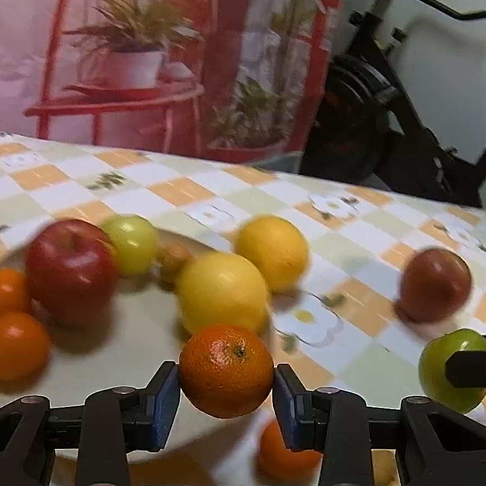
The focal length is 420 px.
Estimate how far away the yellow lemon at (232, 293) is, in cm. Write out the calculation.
True size ≈ 5.7 cm
Opposite edges: (174, 293), (270, 294)
Size in the image = √((270 - 174)² + (294 - 293)²) = 96 px
Depth = focal length × true size / size in the image = 420 × 5.7 / 96 = 24.9 cm
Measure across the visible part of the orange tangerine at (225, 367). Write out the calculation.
True size ≈ 3.6 cm
Opposite edges: (220, 418), (231, 325)
Size in the image = √((231 - 220)² + (418 - 325)²) = 94 px
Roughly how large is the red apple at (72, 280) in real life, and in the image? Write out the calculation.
True size ≈ 6.7 cm
Opposite edges: (60, 221), (83, 329)
Size in the image = √((83 - 60)² + (329 - 221)²) = 110 px
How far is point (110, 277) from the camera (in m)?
0.237
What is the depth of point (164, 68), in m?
0.861
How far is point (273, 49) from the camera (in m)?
1.044
